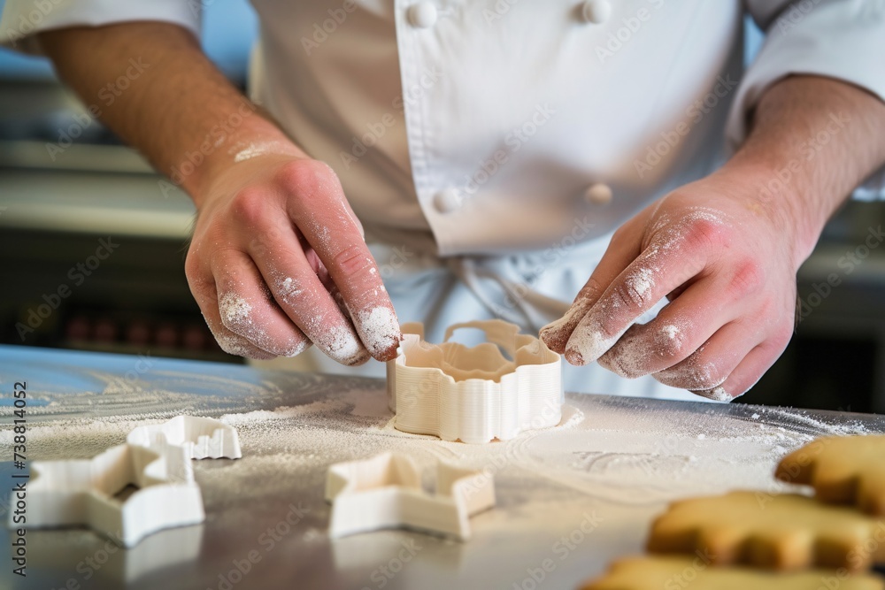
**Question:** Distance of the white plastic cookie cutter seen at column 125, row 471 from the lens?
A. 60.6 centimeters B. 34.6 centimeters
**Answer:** A

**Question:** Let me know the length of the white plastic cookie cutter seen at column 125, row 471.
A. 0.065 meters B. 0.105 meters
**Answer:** B

